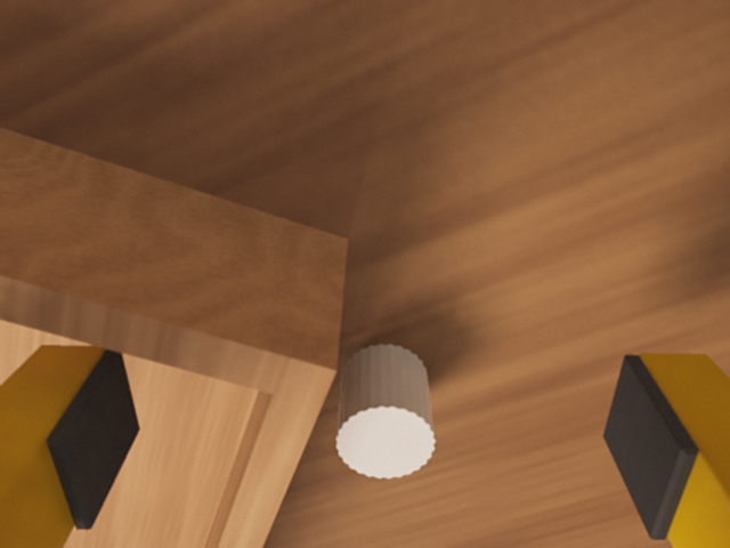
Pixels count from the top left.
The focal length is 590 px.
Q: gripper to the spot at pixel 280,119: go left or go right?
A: left
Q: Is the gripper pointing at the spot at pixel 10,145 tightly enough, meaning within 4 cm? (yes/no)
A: No.
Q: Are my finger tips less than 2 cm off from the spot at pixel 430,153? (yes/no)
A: No.
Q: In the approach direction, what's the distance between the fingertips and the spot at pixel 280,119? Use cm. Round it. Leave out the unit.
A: 2
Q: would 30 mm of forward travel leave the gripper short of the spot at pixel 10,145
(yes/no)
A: No.
